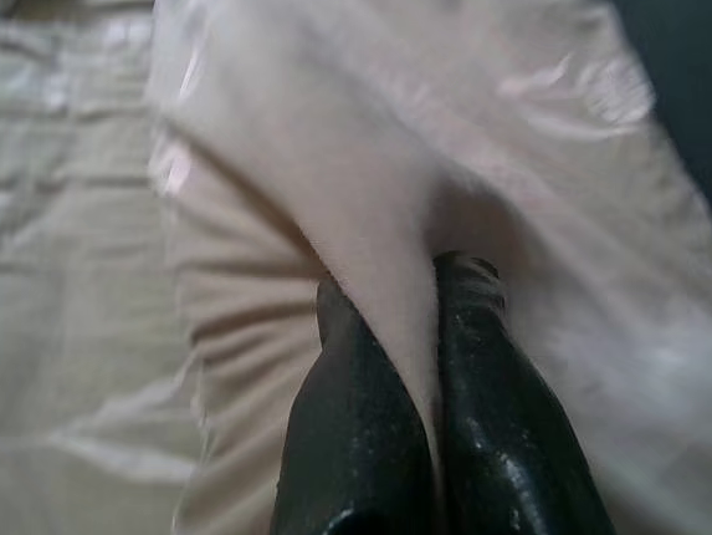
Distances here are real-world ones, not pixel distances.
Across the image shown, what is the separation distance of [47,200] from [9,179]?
0.028 m

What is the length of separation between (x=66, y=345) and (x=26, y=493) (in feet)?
0.202

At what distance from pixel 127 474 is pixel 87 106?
0.707 feet

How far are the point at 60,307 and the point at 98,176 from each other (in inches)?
3.07

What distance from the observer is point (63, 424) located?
21.6cm

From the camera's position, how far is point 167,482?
0.200 m

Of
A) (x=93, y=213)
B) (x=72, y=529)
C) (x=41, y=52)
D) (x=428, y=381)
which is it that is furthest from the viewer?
(x=41, y=52)

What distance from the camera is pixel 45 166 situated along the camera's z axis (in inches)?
10.97

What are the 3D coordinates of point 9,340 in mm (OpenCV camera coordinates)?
(-159, 33, 233)

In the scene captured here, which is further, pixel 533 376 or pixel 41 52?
pixel 41 52

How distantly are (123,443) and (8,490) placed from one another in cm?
4.5

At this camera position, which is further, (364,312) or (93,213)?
(93,213)

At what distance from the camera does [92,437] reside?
0.213 meters

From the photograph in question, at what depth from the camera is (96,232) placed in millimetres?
258

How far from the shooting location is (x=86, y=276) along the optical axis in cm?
24.7

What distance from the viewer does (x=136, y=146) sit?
28.8 cm

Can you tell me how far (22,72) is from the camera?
31.2 centimetres

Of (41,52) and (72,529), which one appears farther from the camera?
(41,52)

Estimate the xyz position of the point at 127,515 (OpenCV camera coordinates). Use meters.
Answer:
(-0.089, 0.097, 0.198)

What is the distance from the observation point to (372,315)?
68mm

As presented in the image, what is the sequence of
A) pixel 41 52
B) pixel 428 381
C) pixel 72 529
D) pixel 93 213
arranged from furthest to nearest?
pixel 41 52 > pixel 93 213 > pixel 72 529 > pixel 428 381

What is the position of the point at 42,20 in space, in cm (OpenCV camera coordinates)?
(-21.1, -16.7, 33.7)

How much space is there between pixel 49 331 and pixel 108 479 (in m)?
0.077
